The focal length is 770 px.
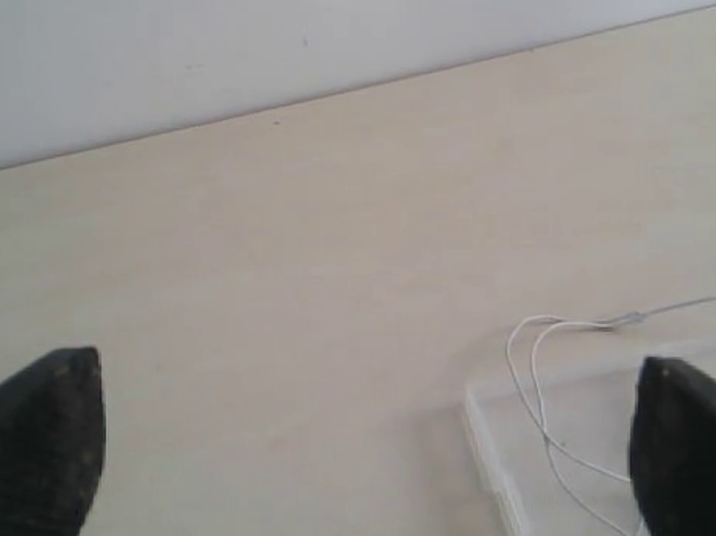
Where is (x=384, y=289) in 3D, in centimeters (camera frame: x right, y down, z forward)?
(1.4, 1.1, 40.7)

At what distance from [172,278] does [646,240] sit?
25.9 cm

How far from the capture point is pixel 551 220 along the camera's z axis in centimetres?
43.1

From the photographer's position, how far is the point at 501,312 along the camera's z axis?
0.397 m

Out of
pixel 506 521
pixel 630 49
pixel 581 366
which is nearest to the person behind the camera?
pixel 506 521

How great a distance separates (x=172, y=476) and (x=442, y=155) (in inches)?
9.27

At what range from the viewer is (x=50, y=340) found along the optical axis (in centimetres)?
39.3

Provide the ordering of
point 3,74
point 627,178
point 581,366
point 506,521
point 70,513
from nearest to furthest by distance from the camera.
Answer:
point 70,513
point 506,521
point 581,366
point 3,74
point 627,178

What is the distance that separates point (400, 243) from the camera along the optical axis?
1.391 ft

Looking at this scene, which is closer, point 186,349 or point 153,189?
point 186,349

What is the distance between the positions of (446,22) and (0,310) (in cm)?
30.8

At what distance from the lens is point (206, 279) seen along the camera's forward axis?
0.412 m

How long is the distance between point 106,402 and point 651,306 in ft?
0.899

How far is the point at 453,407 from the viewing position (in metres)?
0.368

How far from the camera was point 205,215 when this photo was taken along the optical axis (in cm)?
43.8

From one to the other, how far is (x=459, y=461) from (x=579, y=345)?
87 millimetres

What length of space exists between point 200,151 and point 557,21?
25.4 centimetres

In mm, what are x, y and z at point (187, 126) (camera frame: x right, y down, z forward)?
(-108, -90, 484)

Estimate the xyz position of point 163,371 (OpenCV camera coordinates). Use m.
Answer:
(-0.095, 0.050, 0.381)

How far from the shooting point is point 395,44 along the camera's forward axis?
1.578 ft

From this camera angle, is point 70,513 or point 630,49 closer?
point 70,513

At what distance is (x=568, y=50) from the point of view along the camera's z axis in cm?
51.7

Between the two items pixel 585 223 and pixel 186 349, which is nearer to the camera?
pixel 186 349
